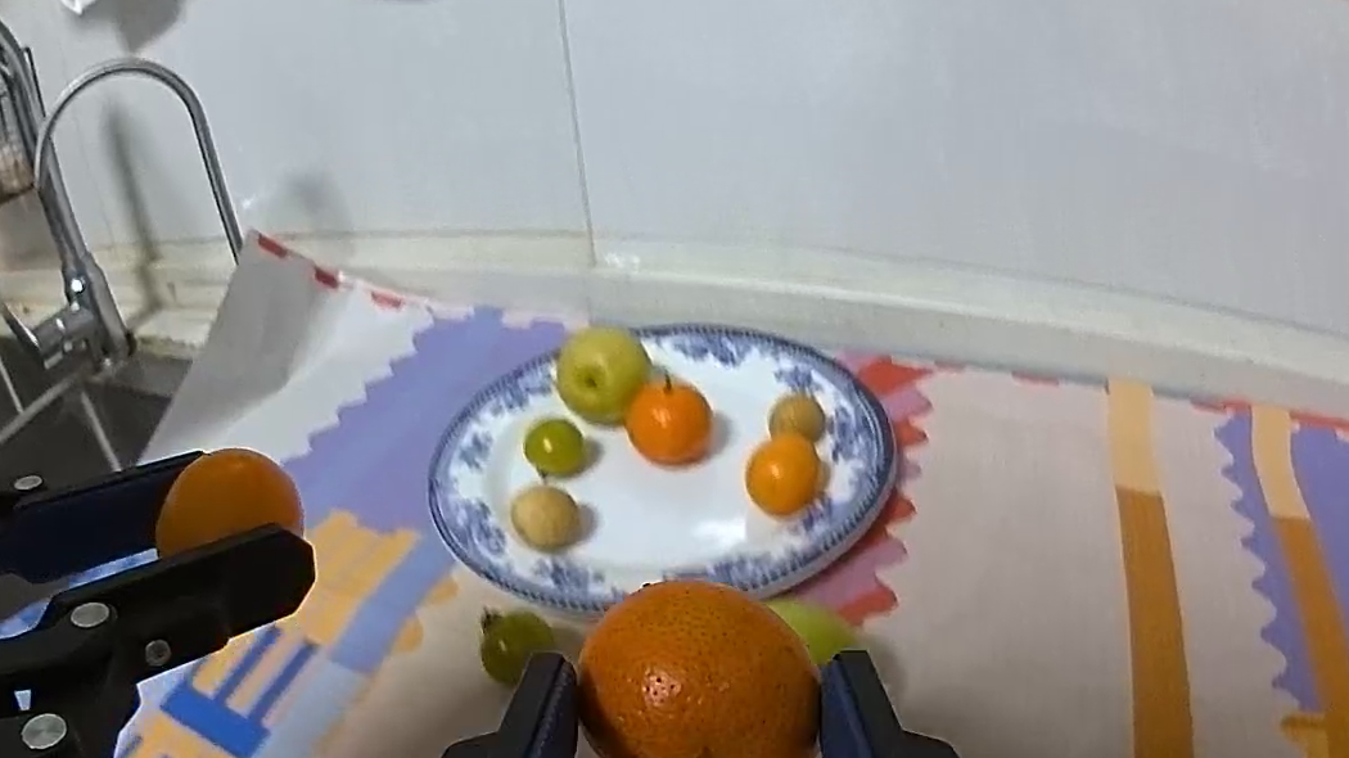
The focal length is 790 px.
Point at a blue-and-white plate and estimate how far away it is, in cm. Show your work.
Position in the image: (654, 523)
Endpoints: (429, 490), (895, 443)
Apparent size = sqrt((895 - 429)**2 + (490 - 443)**2) = 468 px
Physical size ~ 21.9 cm
Depth = focal length * physical size / apparent size = 790 * 21.9 / 468 = 37.0 cm
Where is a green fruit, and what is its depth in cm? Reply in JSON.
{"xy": [504, 639], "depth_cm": 27.0}
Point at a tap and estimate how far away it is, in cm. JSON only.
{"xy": [90, 325], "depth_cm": 56.0}
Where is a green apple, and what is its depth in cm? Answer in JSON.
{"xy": [604, 366], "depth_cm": 38.5}
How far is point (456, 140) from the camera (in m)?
0.459
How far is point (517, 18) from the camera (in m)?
0.396
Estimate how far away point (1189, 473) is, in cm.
34.5
